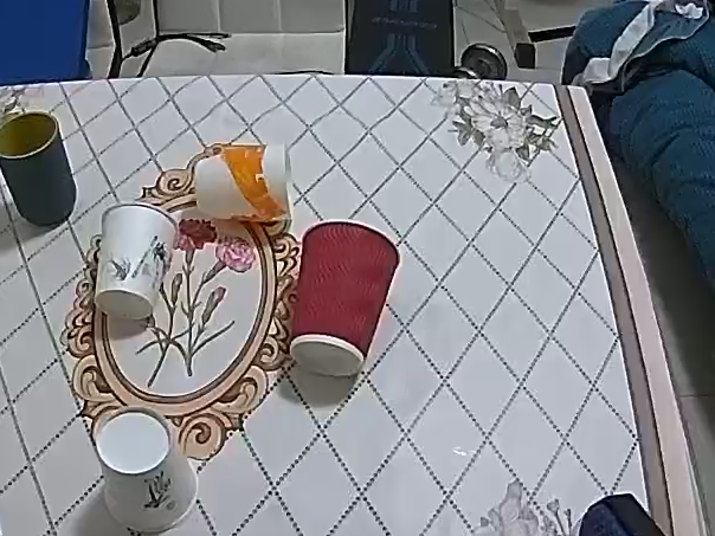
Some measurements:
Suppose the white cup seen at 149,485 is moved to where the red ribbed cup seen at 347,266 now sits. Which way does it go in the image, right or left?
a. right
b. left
a
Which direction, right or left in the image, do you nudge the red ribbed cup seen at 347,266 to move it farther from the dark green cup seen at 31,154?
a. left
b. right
b
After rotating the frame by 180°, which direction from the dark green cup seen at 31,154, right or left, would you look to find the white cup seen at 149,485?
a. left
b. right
a
